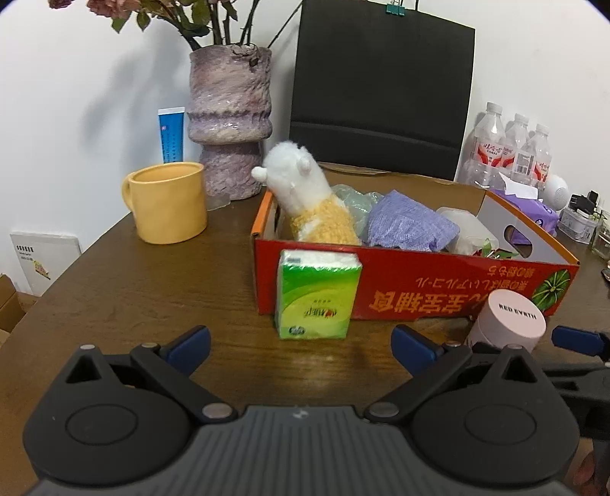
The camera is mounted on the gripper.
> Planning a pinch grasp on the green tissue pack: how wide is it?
Probably around 5 cm.
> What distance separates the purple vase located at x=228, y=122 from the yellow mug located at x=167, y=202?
Around 15 cm.
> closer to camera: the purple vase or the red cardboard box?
That's the red cardboard box.
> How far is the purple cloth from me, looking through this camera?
26 cm or so.
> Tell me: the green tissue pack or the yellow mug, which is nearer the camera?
Pretty sure it's the green tissue pack.
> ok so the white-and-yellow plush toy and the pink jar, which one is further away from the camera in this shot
I'd go with the white-and-yellow plush toy.
